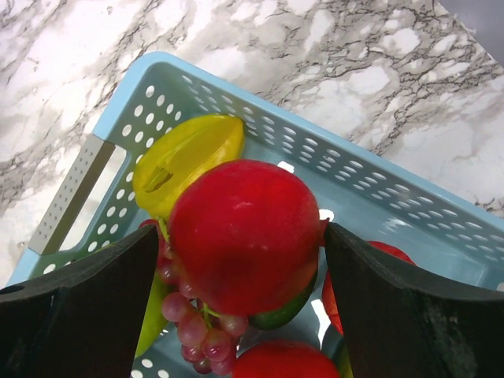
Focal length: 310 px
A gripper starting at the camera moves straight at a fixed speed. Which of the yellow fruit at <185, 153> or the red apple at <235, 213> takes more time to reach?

the yellow fruit

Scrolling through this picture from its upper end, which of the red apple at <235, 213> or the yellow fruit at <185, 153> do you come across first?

the yellow fruit

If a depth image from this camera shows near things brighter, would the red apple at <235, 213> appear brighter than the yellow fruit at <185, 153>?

yes

